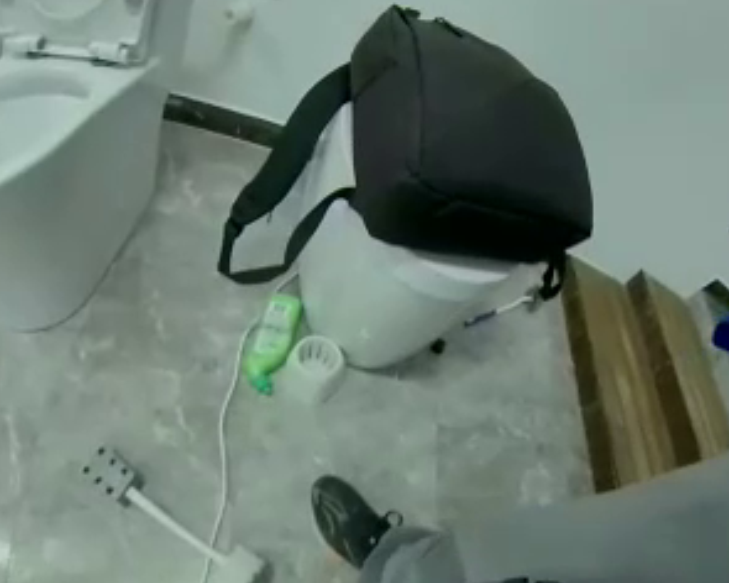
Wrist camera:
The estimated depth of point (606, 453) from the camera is 848 mm.
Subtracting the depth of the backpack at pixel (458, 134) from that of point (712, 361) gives 701 mm.
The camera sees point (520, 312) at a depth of 1186 mm.
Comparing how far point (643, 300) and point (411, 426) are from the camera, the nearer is point (411, 426).
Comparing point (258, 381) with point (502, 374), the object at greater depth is point (502, 374).
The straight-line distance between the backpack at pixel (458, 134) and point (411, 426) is 624 mm.
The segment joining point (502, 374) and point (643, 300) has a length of 855 mm.
